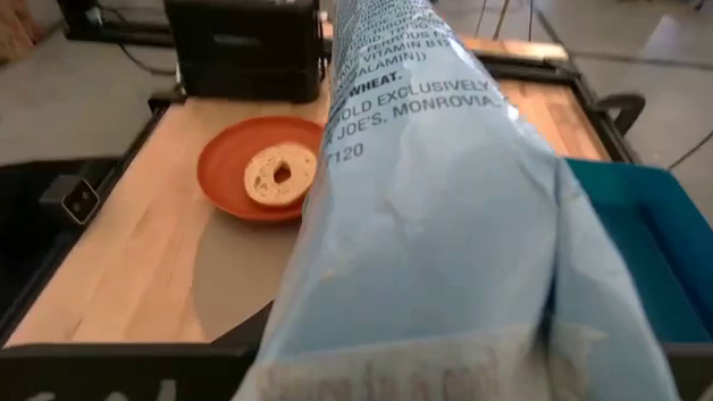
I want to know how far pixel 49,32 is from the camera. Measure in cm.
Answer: Its depth is about 241.8 cm.
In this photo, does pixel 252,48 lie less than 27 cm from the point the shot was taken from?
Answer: No
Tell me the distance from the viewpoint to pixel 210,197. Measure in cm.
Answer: 44.8 cm.
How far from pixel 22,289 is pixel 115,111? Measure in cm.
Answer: It's about 185.8 cm.
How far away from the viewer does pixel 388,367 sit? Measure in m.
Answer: It's 0.052 m away.
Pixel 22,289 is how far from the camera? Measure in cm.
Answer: Roughly 37.8 cm from the viewpoint.
